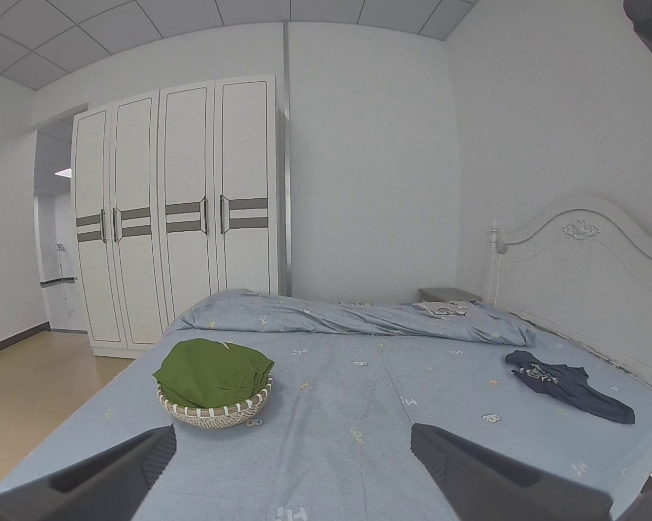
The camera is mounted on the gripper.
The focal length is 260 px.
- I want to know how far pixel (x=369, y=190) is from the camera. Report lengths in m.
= 2.158
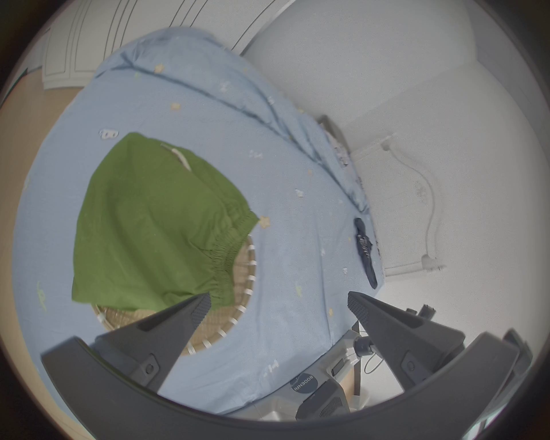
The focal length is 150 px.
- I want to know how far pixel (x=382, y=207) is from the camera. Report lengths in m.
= 1.290
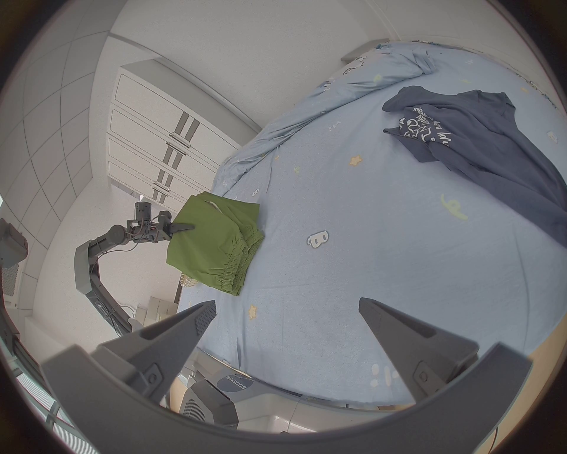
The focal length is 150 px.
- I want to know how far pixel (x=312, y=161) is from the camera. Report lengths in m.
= 0.452
